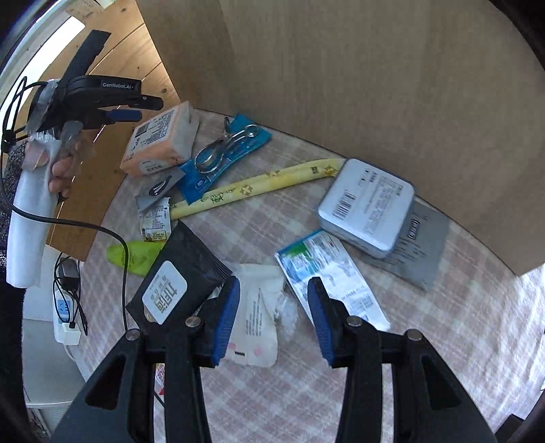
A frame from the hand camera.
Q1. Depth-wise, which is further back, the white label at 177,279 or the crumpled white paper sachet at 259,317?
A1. the white label

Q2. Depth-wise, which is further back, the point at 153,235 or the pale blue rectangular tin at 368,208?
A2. the point at 153,235

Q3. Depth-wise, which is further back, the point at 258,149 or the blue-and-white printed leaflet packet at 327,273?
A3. the point at 258,149

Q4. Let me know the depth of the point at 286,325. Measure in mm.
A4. roughly 153 mm

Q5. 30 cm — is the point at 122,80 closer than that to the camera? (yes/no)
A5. yes

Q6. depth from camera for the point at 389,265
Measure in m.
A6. roughly 0.142 m

